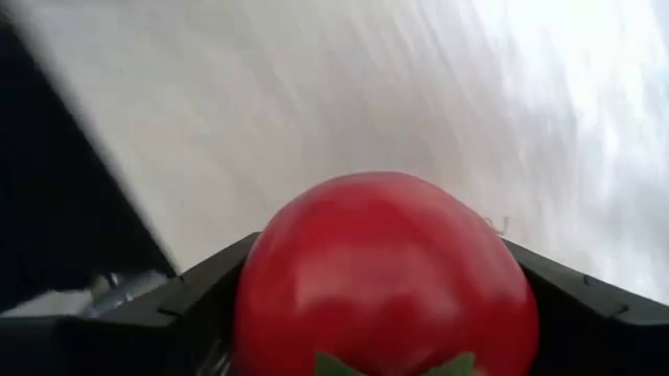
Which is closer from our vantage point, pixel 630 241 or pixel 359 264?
pixel 359 264

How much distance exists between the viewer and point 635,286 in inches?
5.94

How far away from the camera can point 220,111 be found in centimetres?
20.2

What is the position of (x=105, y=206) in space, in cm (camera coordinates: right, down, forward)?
(-17.1, 1.2, 24.2)

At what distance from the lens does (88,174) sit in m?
0.24

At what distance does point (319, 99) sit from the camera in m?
0.18

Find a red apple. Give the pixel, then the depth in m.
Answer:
(386, 274), 0.063 m

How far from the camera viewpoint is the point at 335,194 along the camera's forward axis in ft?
0.24

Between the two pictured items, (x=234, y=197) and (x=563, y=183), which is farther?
(x=234, y=197)

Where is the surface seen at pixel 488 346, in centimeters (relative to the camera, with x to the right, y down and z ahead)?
(2.8, 2.9, 6.3)

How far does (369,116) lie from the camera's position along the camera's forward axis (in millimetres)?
173

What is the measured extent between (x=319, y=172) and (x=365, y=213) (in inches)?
4.81

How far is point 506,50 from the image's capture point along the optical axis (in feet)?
0.48

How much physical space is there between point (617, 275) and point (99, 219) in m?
0.32

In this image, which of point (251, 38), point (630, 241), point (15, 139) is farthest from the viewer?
point (15, 139)

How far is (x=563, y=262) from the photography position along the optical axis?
0.16m

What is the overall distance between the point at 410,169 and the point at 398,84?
0.141 ft

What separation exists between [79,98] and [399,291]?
0.874ft
